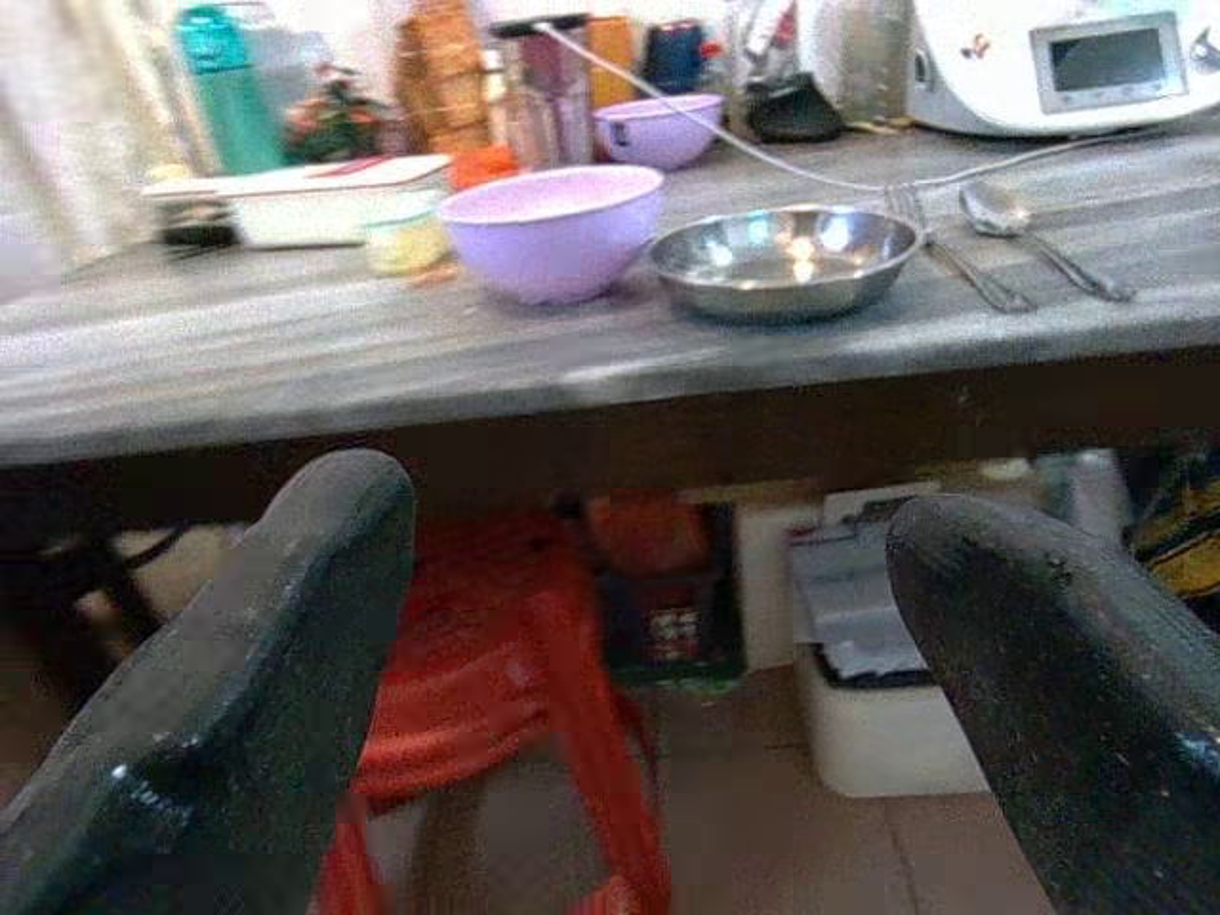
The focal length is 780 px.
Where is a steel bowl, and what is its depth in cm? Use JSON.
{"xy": [788, 262], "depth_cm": 48.8}
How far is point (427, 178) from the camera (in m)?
0.680
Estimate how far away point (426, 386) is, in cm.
40.7
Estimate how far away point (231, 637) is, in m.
0.063
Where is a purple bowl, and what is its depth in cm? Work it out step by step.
Location: (551, 231)
Endpoints: (456, 251), (658, 222)
Size in pixels = sqrt((658 - 456)^2 + (251 - 222)^2) = 204 px
True size ≈ 12.3 cm
Distance = focal length * true size / size in pixels = 780 * 12.3 / 204 = 47.0 cm
